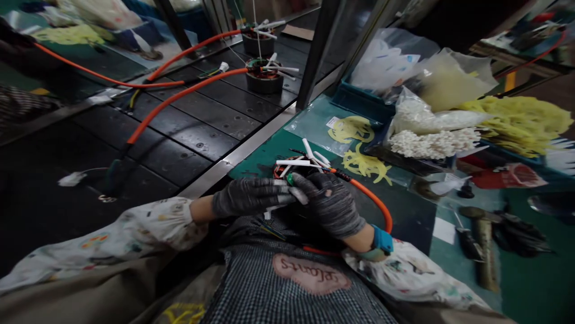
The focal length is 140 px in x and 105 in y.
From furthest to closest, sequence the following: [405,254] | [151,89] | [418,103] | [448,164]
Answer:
[151,89] → [448,164] → [418,103] → [405,254]

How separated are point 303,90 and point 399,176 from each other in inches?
16.05

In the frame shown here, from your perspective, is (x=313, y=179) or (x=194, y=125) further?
(x=194, y=125)

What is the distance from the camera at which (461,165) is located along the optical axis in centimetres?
41.8

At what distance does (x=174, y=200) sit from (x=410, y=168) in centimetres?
57.6

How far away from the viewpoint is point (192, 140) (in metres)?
0.377

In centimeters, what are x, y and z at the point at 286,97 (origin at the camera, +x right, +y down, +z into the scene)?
(0.3, -34.7, 56.4)

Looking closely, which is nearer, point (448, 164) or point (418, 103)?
point (418, 103)

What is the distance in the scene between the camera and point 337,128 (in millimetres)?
437

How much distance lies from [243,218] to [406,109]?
0.535 metres

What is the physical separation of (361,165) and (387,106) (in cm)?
24.0

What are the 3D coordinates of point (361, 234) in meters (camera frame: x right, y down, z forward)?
(0.114, 0.141, 0.210)

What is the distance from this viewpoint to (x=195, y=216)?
23.9 cm

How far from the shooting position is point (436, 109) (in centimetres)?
34.2

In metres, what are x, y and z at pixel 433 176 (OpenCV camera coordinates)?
(0.428, 0.053, 0.406)

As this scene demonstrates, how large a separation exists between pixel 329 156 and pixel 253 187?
25.6 cm

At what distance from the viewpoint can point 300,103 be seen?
433mm

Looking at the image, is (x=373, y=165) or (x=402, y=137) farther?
(x=373, y=165)

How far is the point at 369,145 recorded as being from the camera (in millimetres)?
417

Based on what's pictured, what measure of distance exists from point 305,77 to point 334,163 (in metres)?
0.296

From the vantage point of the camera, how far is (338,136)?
16.67 inches

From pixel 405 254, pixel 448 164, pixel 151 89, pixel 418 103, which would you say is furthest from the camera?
pixel 151 89

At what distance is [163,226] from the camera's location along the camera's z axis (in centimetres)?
21.2
